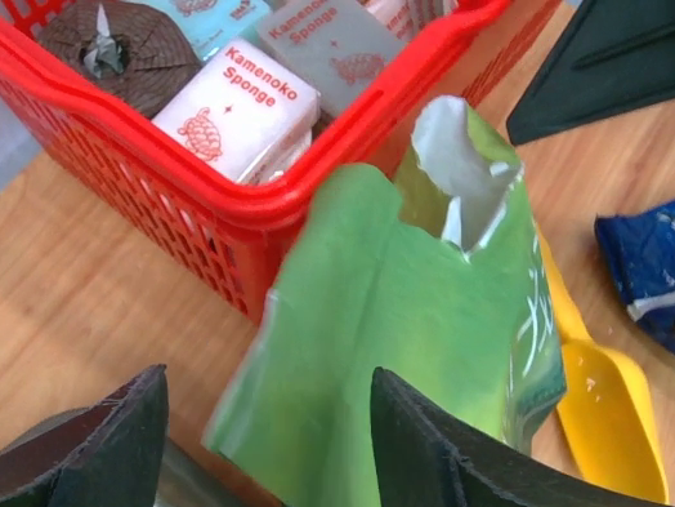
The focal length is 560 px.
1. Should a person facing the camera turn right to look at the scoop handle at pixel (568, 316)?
No
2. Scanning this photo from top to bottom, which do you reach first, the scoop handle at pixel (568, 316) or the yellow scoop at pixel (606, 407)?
The scoop handle
